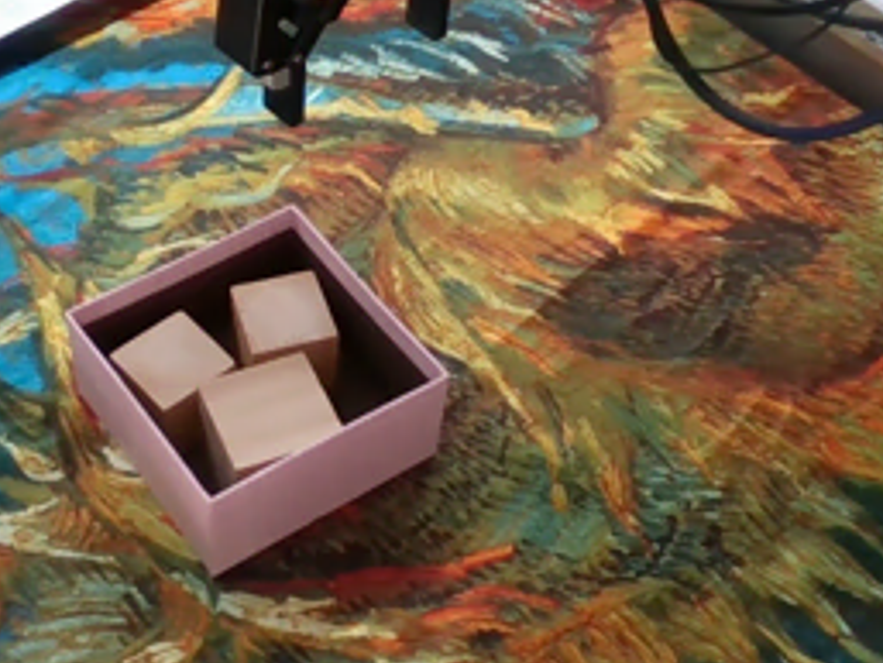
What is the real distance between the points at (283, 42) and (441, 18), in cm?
10.4
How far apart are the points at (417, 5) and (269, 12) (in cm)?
12.6
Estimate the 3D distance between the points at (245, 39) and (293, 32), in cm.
2.1
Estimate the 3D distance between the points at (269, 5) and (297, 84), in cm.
5.6
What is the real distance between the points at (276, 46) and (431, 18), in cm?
10.6
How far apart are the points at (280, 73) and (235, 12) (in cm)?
3.7
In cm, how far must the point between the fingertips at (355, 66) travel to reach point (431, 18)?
4.4
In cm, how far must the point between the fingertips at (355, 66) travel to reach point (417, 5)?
4.5
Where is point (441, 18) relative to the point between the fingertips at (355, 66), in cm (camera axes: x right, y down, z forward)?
4.1, -2.3, 0.4
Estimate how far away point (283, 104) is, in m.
0.712
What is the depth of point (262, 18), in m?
0.654
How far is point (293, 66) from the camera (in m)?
0.693
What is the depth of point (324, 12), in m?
0.672
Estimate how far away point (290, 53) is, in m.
0.681
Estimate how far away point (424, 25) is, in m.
0.760
